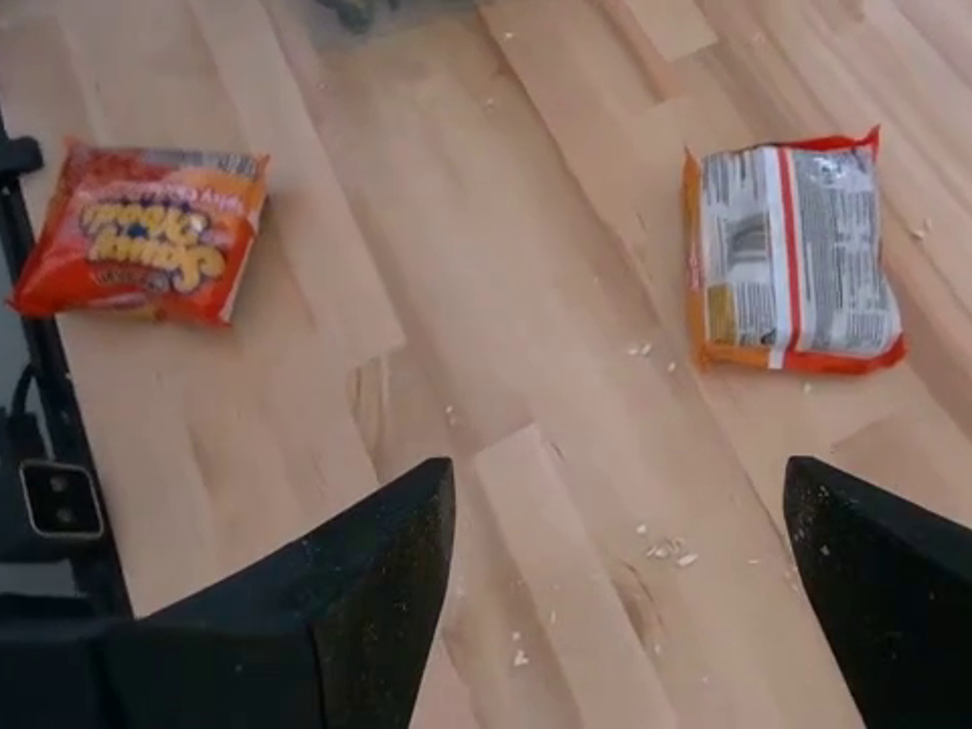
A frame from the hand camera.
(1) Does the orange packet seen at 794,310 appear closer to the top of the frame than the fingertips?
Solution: Yes.
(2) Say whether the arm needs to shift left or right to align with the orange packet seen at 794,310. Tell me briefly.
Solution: Right, that's it.
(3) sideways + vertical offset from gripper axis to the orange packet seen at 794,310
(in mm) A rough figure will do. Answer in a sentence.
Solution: It's 111 millimetres right and 39 millimetres down.
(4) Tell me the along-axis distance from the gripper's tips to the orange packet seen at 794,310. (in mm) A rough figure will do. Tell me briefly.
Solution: About 245 millimetres along the axis.
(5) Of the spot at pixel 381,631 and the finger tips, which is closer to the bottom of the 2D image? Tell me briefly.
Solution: The spot at pixel 381,631 is nearer the bottom of the 2D image than the finger tips.
